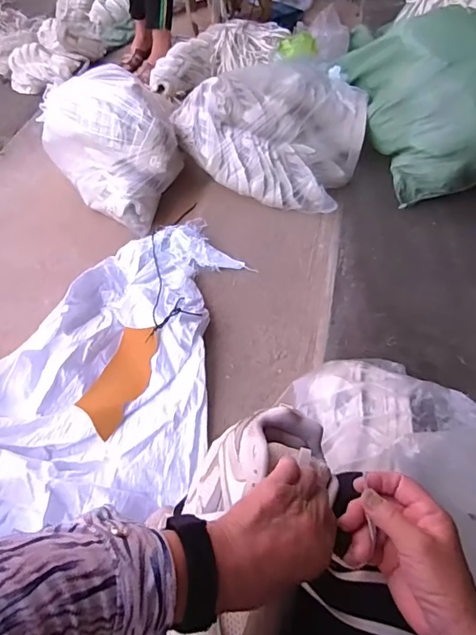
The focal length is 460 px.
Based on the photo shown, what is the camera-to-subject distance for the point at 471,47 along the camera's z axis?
1062 millimetres

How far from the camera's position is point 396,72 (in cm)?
117.6

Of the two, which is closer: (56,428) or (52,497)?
(52,497)

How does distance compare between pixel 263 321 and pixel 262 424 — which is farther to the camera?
pixel 263 321

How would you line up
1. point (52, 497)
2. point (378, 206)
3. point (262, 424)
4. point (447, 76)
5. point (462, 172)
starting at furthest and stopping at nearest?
1. point (378, 206)
2. point (462, 172)
3. point (447, 76)
4. point (52, 497)
5. point (262, 424)

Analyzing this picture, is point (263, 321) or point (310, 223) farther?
point (310, 223)

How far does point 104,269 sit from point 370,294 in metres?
0.66

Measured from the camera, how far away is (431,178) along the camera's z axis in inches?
47.16

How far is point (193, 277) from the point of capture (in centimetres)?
111.9

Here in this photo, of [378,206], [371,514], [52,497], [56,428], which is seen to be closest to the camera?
[371,514]

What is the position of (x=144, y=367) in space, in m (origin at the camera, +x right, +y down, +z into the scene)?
(-0.200, 0.099, 0.982)

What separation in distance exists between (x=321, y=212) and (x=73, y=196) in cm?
79.1

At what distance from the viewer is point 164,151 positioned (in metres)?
1.19

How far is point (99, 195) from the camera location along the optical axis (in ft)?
4.14

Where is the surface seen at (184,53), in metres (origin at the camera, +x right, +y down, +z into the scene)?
(-0.204, -1.014, 1.628)

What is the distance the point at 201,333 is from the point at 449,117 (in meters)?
0.80

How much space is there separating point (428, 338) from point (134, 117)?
919mm

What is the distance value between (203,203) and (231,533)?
1.07 meters

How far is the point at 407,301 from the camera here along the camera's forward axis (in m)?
1.11

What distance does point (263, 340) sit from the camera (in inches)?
41.82

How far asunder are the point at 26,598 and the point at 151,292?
32.39 inches

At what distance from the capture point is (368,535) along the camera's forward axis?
0.42 m

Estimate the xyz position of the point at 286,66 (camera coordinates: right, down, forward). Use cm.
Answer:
(15.0, -77.5, 132.5)
